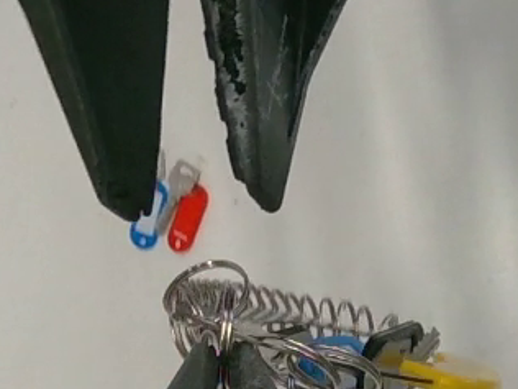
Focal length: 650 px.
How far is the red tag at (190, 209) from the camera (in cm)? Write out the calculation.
Physical span ≈ 4.8 cm
Edges: (175, 251), (199, 185)
Apparent span = √((199 - 175)² + (251 - 185)²) = 70 px
Distance from the camera = focal length · physical span / apparent span = 650 · 4.8 / 70 = 44.6 cm
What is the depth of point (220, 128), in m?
0.427
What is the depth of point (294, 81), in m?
0.122
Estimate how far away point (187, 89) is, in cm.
44.2
